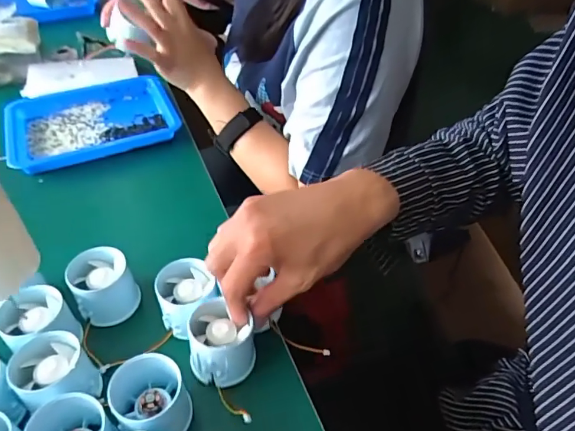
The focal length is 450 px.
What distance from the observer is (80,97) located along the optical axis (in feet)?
2.257

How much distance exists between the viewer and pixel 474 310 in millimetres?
886

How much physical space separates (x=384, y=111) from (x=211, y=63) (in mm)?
234

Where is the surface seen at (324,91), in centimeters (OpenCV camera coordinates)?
(4.1, -13.7, 49.7)

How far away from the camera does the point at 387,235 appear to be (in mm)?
389

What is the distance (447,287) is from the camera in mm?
636

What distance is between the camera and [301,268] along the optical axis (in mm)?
338

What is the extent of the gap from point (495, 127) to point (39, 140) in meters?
0.575

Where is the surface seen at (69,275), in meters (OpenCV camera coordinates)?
(-0.199, 0.055, 0.412)

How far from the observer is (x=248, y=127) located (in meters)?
0.563

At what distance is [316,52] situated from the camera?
482 mm

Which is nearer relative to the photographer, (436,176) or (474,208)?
(436,176)

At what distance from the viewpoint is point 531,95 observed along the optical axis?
0.384 meters

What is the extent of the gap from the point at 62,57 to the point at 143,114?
24.3 centimetres

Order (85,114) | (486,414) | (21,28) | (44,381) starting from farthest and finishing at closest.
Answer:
1. (21,28)
2. (85,114)
3. (486,414)
4. (44,381)

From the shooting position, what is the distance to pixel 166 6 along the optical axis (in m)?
0.537

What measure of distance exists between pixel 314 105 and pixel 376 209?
19.6 centimetres

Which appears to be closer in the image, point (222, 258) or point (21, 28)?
point (222, 258)

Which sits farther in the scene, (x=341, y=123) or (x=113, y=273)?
(x=341, y=123)

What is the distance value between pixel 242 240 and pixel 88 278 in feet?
0.566

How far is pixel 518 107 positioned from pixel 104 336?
0.419 meters

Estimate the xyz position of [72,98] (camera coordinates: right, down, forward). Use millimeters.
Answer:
(-326, -176, 684)

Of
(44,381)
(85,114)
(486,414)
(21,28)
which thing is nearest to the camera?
(44,381)
